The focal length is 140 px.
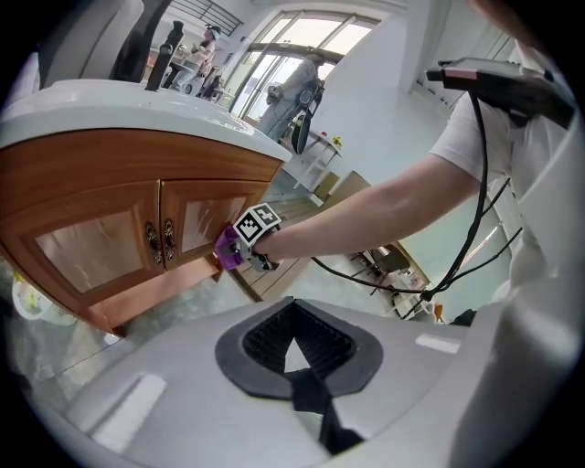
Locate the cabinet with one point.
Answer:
[92,246]

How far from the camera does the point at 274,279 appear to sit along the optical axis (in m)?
0.95

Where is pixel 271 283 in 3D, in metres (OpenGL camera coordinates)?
(-0.140, -0.355, -0.909)

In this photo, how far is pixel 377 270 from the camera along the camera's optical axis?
2.29 m

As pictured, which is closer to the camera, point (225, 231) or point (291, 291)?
point (225, 231)

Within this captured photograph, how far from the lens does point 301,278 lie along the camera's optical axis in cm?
126.4

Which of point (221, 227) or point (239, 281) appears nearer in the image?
point (221, 227)

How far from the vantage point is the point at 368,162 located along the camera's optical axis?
2.00 metres

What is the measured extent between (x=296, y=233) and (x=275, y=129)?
1693mm

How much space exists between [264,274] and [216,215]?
67.9cm

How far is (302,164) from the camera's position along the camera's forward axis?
2.39 meters

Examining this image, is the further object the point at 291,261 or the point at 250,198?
the point at 291,261

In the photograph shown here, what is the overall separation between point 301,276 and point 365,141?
2.37 meters

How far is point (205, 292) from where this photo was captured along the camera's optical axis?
0.70 metres

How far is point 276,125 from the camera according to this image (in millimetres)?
1384

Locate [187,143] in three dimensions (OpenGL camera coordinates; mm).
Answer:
(-160, 136, -159)

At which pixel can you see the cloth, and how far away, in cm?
(227,246), 34.7 cm

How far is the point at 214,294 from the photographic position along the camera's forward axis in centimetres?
72.7

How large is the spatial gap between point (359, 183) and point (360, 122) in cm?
110.1
